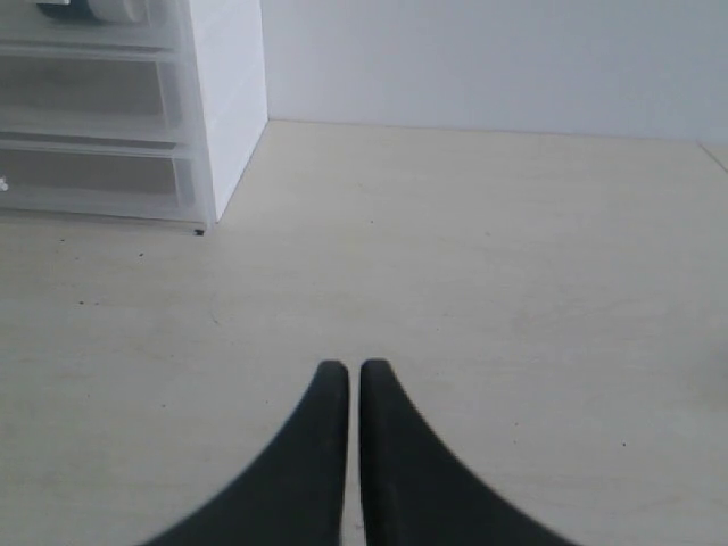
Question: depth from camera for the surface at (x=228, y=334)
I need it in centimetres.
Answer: 37.8 centimetres

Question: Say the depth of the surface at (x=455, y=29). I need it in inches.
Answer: 23.8 inches

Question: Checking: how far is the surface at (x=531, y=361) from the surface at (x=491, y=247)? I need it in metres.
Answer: 0.130 metres

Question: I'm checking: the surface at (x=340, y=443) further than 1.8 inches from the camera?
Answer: Yes

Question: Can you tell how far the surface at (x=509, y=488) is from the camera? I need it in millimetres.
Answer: 293 millimetres

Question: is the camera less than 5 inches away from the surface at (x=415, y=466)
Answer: Yes

